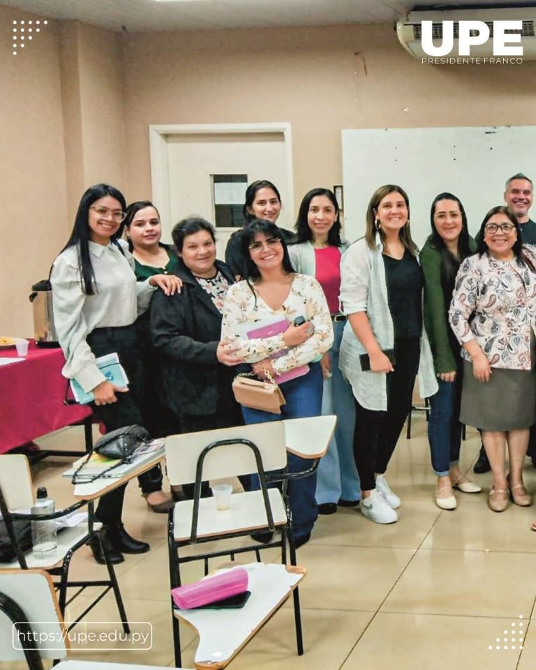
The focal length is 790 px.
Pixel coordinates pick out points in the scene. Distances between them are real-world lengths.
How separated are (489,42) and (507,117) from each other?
1.76ft

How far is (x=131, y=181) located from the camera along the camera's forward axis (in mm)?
6023

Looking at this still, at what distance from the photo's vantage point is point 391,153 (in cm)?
561

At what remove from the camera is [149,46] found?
585 cm

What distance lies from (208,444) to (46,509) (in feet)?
1.96

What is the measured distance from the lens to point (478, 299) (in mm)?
3545

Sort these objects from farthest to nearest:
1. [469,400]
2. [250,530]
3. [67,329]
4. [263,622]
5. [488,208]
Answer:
[488,208] → [469,400] → [67,329] → [250,530] → [263,622]

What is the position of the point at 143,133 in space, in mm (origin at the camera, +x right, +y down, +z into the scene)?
(-939, -1518, 5957)

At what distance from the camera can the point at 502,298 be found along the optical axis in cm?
351

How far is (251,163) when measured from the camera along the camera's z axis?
5.94m

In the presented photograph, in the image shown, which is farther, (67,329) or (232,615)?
(67,329)

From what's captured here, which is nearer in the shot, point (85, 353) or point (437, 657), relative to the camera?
point (437, 657)

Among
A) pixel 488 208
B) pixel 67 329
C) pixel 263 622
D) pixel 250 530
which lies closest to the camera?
pixel 263 622

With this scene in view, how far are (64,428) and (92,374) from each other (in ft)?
8.76

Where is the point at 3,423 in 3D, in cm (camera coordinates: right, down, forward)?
(-133, 45, 398)

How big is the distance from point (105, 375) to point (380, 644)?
4.68 feet

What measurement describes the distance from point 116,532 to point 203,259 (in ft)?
3.99

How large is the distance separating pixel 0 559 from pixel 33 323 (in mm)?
2730

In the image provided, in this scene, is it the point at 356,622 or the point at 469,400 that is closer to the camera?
the point at 356,622

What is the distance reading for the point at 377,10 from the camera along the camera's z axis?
521 centimetres

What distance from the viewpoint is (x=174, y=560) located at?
7.70 ft

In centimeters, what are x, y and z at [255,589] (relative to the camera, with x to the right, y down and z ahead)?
(-4, 70, 217)

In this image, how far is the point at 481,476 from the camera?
4191 mm
